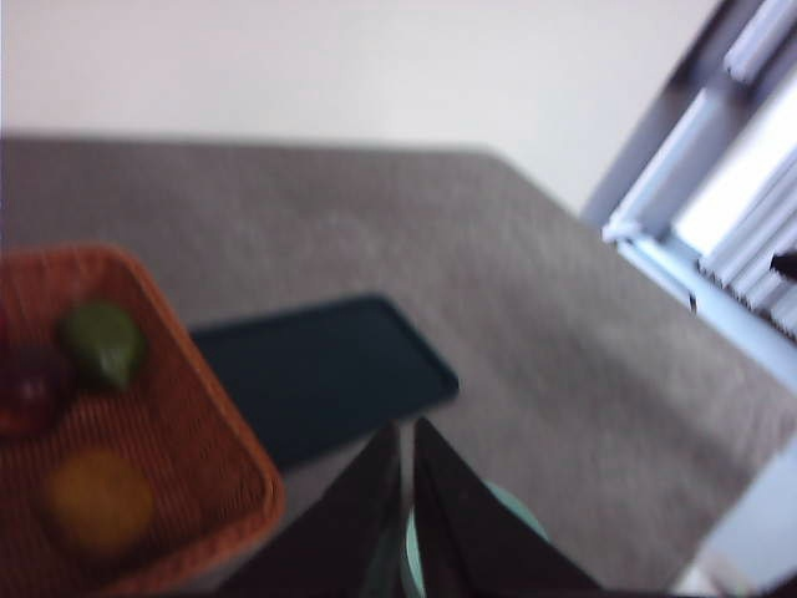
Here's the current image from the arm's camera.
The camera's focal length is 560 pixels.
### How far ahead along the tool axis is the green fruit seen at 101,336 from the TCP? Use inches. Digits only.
11

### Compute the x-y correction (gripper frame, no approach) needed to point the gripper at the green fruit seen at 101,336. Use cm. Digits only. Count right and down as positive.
[-22, 10]

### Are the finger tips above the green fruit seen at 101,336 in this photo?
no

